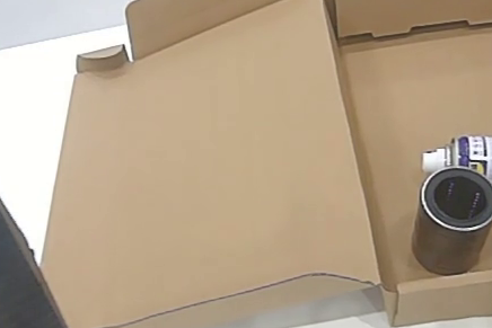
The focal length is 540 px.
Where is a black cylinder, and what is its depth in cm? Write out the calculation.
Pixel: (457, 202)
Endpoints: (417, 209), (487, 233)
Size in pixels = sqrt((487 - 417)^2 + (233 - 209)^2) = 74 px
Physical size: about 4.6 cm
Depth = focal length * physical size / size in pixels = 540 * 4.6 / 74 = 33.6 cm
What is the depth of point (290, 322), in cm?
39.8
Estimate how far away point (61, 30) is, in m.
1.942
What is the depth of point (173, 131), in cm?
47.9
